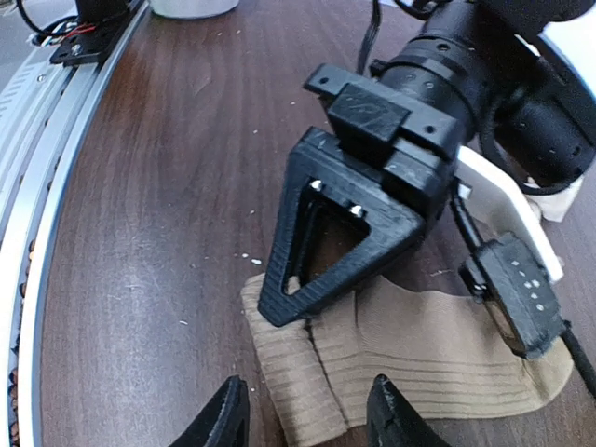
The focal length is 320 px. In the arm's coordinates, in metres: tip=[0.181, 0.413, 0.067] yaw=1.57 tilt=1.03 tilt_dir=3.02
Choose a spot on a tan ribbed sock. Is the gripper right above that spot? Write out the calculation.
Tan ribbed sock: at (435, 342)
Going straight down, the gripper lands at: (288, 397)
Offset right in the picture ≈ 0.086 m
Offset up in the picture ≈ 0.026 m
Picture right, in the arm's axes = (cos(yaw), sin(yaw)) = (cos(1.57), sin(1.57)) = (0.001, 1.000)
Picture up, in the arm's axes = (-sin(yaw), cos(yaw)) = (-1.000, 0.001)
Move = offset right × picture right + offset up × picture up = 0.086 × (0.001, 1.000) + 0.026 × (-1.000, 0.001) = (-0.026, 0.086) m
Goal = tip + move = (0.181, 0.413) + (-0.026, 0.086) = (0.155, 0.499) m
Distance to move = √((-0.026)² + 0.086²) = 0.090 m
Lined up (within 0.02 m)? 0.090 ≥ 0.02, so no
